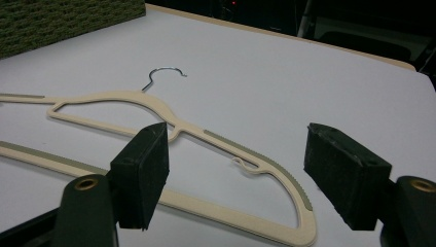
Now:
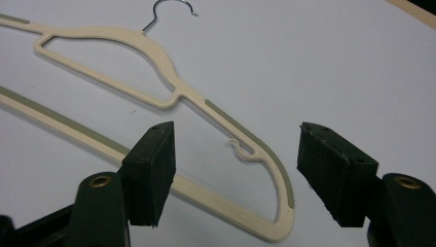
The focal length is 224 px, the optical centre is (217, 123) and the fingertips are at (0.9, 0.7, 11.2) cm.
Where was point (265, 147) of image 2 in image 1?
[269, 161]
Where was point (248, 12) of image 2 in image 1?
[229, 70]
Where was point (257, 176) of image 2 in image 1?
[267, 188]
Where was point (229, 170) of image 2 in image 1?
[238, 185]
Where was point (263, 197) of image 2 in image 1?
[278, 205]
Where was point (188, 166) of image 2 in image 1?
[196, 187]
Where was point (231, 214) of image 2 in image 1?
[249, 225]
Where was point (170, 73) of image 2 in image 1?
[169, 115]
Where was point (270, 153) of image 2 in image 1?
[275, 165]
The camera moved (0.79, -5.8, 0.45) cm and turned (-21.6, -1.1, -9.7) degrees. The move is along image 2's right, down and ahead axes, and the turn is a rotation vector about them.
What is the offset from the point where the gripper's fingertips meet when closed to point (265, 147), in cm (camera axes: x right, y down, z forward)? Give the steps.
Match in image 1: (269, 161)
Lens distortion: small
Corrected for the turn = (269, 161) rotated by (21.6, 1.1, 9.7) degrees = (274, 85)
Disparity in y = 85 - 147 = -62 px
Pixels from centre = 85 - 123 = -38 px
Depth = (focal length · move down - pixels from centre · move ahead) / disparity = (224 · (-5.8) - (-38) · 0.45) / (-62) = (-1299.2 - (-17.1)) / (-62) = -1282.1 / (-62) = 20.7 cm
Right of the camera = (x - centre x) · depth / focal length = (265 - 217) · 20.7 / 224 = 4.4 cm
Down from the camera = (y - centre y) · depth / focal length = (147 - 123) · 20.7 / 224 = 2.2 cm
Offset = (right, down, depth) - fingertips = (4.4, 2.2, 20.7) - (0.9, 0.7, 11.2) = (3.5, 1.5, 9.5) cm
Would closing now pinch that exact spot? no
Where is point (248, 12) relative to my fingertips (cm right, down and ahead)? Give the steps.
Match in image 1: (229, 70)
Lens distortion: small
Corrected for the turn = (229, 70) rotated by (21.6, 1.1, 9.7) degrees = (254, -29)
Disparity in y = -29 - 12 = -41 px
Pixels from centre = -29 - 123 = -152 px
Depth = (focal length · move down - pixels from centre · move ahead) / disparity = (224 · (-5.8) - (-152) · 0.45) / (-41) = (-1299.2 - (-68.4)) / (-41) = -1230.8 / (-41) = 30.0 cm
Right of the camera = (x - centre x) · depth / focal length = (248 - 217) · 30.0 / 224 = 4.2 cm
Down from the camera = (y - centre y) · depth / focal length = (12 - 123) · 30.0 / 224 = -14.9 cm
Offset = (right, down, depth) - fingertips = (4.2, -14.9, 30.0) - (0.9, 0.7, 11.2) = (3.3, -15.6, 18.8) cm
Would closing now pinch that exact spot? no
